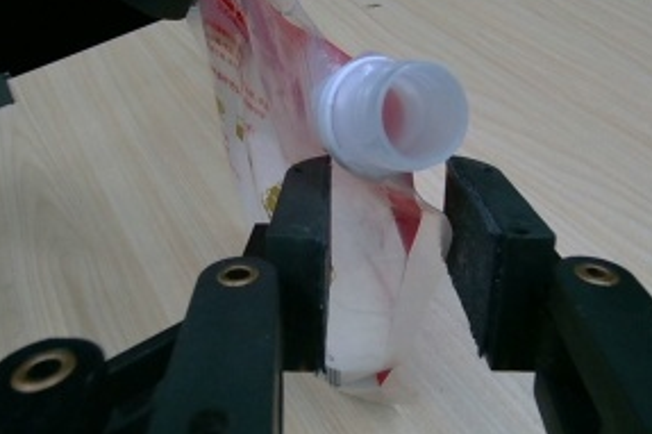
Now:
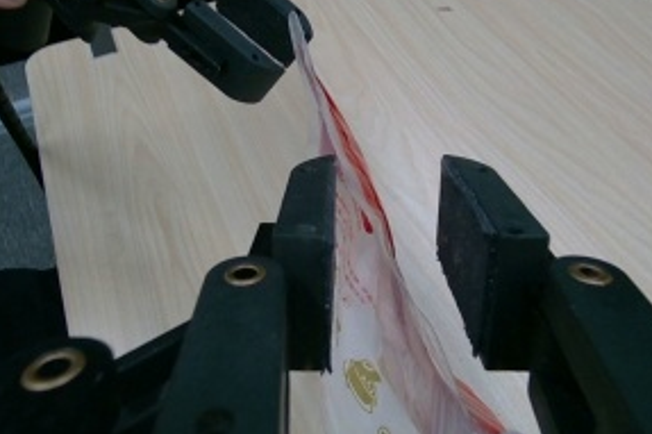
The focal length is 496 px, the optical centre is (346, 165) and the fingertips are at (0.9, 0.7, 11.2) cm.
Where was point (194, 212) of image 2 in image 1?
[108, 266]
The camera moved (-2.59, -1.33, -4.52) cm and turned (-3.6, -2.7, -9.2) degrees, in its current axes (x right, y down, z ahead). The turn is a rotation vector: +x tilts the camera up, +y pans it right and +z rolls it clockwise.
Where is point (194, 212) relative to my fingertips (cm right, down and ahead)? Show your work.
Same point in image 1: (108, 266)
Lens distortion: small
Corrected for the turn = (108, 266) rotated by (3.6, 2.7, 9.2) degrees = (128, 196)
Parallax in x = 128 - 194 = -66 px
Pixels from centre = 128 - 346 = -218 px
Depth = (focal length * move right - pixels from centre * move ahead) / parallax = (496 * (-2.59) - (-218) * (-4.52)) / (-66) = (-1284.64 - 985.36) / (-66) = -2270 / (-66) = 34.4 cm
Right of the camera = (x - centre x) * depth / focal length = (194 - 346) * 34.4 / 496 = -10.5 cm
Down from the camera = (y - centre y) * depth / focal length = (212 - 165) * 34.4 / 496 = 3.3 cm
Offset = (right, down, depth) - fingertips = (-10.5, 3.3, 34.4) - (0.9, 0.7, 11.2) = (-11.4, 2.6, 23.2) cm
Would the fingertips close on that exact spot? no
